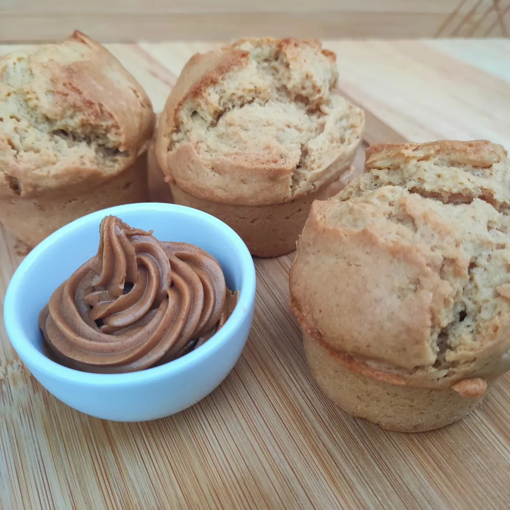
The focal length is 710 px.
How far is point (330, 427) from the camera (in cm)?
22.7
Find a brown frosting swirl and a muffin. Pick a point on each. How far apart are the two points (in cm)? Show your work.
Brown frosting swirl: pixel (135, 303), depth ≈ 22.2 cm
Muffin: pixel (258, 137), depth ≈ 25.1 cm
Gap across the image ≈ 6.9 cm
Depth gap = 25.1 - 22.2 = 2.9 cm
Distance = √(gap across the image² + depth gap²) = √(6.9² + 2.9²) = 7.5 cm
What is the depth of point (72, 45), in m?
0.28
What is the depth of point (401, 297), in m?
0.20
